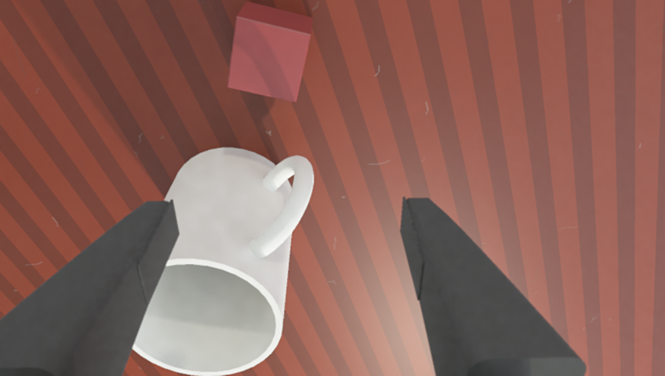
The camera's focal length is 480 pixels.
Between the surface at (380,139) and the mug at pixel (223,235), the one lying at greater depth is the surface at (380,139).
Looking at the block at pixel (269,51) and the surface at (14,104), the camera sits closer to the block at pixel (269,51).
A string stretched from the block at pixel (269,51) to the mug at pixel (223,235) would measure 9.1 cm.
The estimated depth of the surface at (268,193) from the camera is 27.5 cm.
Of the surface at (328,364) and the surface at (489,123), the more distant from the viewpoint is the surface at (328,364).
